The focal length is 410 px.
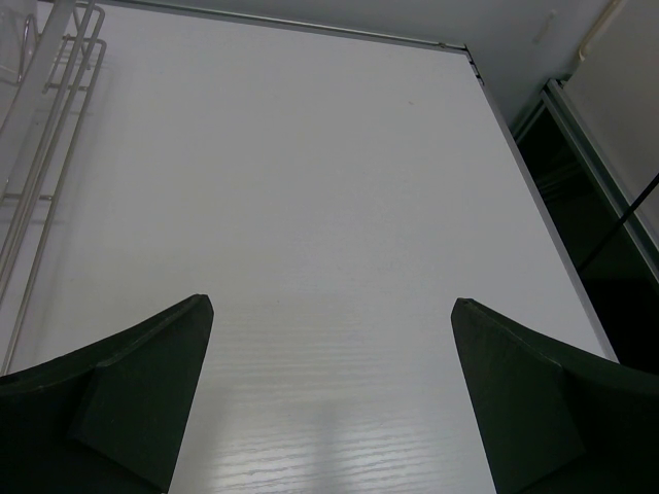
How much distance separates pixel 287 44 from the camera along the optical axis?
438 millimetres

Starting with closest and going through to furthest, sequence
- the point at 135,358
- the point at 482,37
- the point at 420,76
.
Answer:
the point at 135,358
the point at 420,76
the point at 482,37

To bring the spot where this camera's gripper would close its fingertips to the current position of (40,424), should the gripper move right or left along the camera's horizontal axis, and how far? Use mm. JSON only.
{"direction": "left", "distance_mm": 45}

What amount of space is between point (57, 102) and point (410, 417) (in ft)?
1.078

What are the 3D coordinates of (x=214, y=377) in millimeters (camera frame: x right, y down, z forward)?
(-72, 73, 236)

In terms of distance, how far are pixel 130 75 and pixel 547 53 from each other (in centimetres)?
57.4

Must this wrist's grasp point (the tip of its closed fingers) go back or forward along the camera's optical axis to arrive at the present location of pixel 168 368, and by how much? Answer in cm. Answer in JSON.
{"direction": "back", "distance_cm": 3.6}

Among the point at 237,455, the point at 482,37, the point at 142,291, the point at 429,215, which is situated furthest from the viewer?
the point at 482,37

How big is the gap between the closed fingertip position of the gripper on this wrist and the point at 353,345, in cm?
12.4

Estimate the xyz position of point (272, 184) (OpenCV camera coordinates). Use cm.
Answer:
(-5.2, -5.4, 32.5)

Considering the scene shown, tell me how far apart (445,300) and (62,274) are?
25.7cm

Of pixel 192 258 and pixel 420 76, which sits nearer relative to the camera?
pixel 192 258

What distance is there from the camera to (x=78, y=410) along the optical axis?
0.074 m

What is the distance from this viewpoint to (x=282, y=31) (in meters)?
0.451

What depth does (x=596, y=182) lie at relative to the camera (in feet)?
1.777

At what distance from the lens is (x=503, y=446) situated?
10.8 centimetres

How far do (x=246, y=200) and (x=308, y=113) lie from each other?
12.3cm

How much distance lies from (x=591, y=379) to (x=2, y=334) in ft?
0.916

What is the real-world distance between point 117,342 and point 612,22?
2.318ft

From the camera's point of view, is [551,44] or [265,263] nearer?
[265,263]

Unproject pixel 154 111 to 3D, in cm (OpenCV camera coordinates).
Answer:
(-15.5, -12.0, 34.2)

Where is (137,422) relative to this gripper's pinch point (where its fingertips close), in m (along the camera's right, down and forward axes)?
(-0.045, 0.019, -0.053)

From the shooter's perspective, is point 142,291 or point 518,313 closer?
point 142,291

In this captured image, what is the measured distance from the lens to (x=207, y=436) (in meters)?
0.219

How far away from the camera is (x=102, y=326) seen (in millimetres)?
238

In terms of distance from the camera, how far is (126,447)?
0.090m

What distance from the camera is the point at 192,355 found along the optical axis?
13.1 cm
